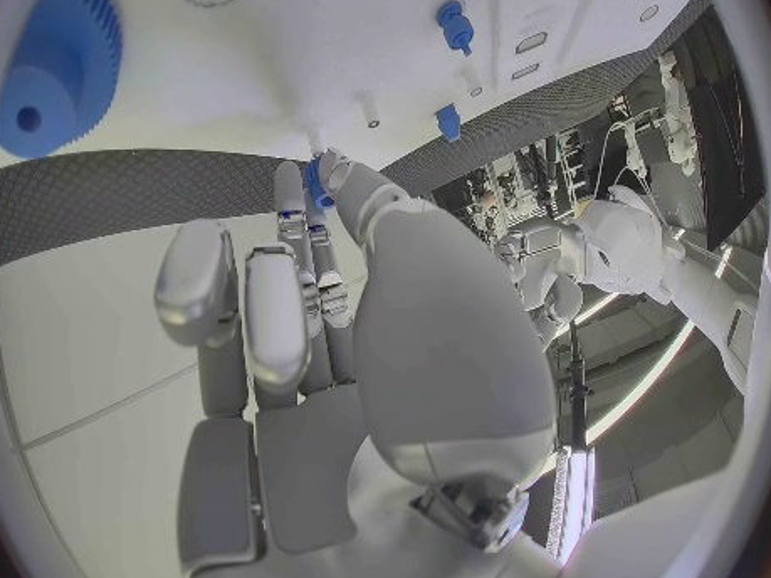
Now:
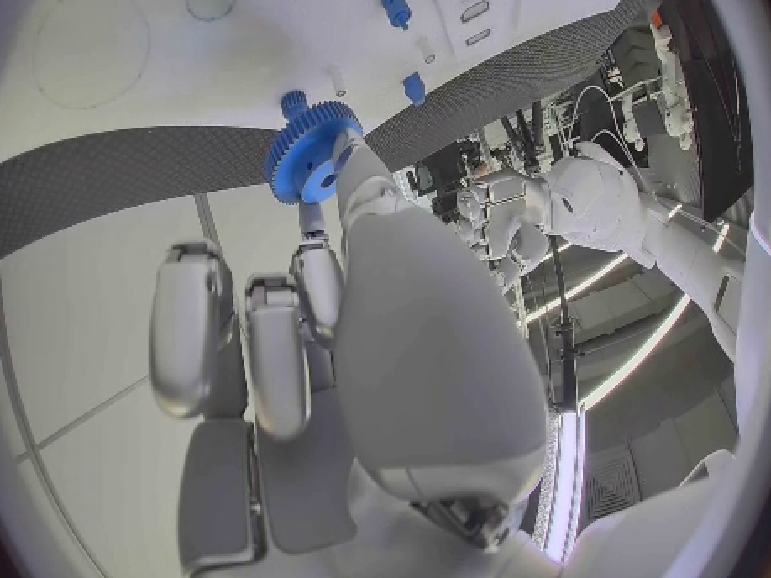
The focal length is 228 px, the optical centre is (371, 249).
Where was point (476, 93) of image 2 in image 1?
[501, 127]
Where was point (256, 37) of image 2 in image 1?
[275, 42]
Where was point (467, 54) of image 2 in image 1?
[509, 88]
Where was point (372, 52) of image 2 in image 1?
[412, 79]
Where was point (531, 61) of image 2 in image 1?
[560, 96]
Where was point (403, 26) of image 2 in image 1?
[464, 48]
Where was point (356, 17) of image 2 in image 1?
[406, 32]
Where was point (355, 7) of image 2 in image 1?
[406, 19]
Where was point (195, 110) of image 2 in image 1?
[191, 133]
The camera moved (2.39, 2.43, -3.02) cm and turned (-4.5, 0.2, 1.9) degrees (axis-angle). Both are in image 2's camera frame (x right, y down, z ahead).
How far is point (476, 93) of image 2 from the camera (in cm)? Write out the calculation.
Same point in image 1: (501, 127)
Lens distortion: too large to triangulate
Depth by eye: about 32.1 cm
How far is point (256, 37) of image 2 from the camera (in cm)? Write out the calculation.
Same point in image 1: (275, 42)
Lens distortion: too large to triangulate
Depth by eye: about 10.1 cm
